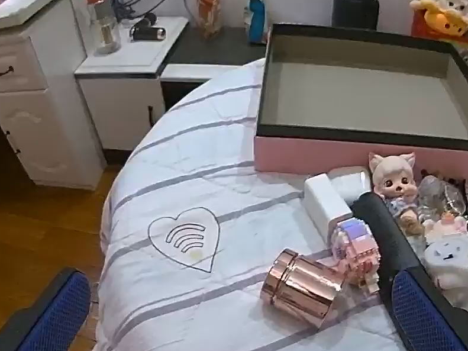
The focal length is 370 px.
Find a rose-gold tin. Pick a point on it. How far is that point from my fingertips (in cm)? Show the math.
Where the fingertips would meet: at (236, 259), depth ≈ 13.1 cm
Rose-gold tin: at (300, 287), depth ≈ 24.6 cm
Ahead = object depth − fingertip depth = 24.6 − 13.1 = 11.5 cm
Right of the fingertips ≈ 4.5 cm
Down from the fingertips ≈ 5.2 cm
Distance = √(ahead² + right² + down²) = √(11.5² + 4.5² + 5.2²) = 13.4 cm
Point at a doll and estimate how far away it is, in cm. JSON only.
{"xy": [393, 174], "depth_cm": 31.4}
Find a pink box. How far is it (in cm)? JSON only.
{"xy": [343, 95], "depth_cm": 45.9}
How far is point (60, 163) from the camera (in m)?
1.221
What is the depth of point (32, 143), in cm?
114.8
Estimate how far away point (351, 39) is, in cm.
49.0
